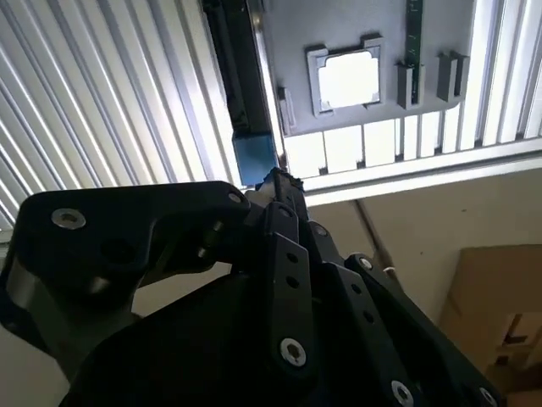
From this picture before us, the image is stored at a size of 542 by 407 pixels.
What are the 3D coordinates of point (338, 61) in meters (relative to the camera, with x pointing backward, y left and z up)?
(-0.275, -0.057, 0.115)

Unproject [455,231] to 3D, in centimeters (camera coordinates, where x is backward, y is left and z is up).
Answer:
(-113.7, -63.4, -10.3)

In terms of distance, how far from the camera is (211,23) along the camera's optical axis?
143 millimetres

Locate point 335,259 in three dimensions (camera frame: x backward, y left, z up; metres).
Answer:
(-0.115, -0.023, -0.020)

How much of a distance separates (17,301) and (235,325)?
4.5 centimetres

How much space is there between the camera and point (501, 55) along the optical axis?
0.951ft

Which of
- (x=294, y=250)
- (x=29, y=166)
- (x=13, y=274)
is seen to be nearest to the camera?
(x=13, y=274)

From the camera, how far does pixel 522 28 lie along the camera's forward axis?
278 mm

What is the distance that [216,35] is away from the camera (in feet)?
0.477

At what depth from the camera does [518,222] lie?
111.6 centimetres

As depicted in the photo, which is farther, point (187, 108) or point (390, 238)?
point (390, 238)

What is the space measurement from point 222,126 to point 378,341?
0.279 metres

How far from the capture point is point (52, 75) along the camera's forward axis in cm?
30.0

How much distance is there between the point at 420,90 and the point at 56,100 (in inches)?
12.85

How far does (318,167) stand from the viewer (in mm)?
349

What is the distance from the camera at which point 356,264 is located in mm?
114

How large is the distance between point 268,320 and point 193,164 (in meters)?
0.297

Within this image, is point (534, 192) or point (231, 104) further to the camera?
point (534, 192)

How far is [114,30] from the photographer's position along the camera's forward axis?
0.918 feet

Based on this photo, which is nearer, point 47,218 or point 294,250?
point 47,218

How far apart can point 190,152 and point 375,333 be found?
0.965 ft

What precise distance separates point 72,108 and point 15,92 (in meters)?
0.050

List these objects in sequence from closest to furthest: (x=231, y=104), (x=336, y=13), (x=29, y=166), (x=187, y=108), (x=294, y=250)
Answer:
(x=294, y=250) → (x=231, y=104) → (x=336, y=13) → (x=187, y=108) → (x=29, y=166)
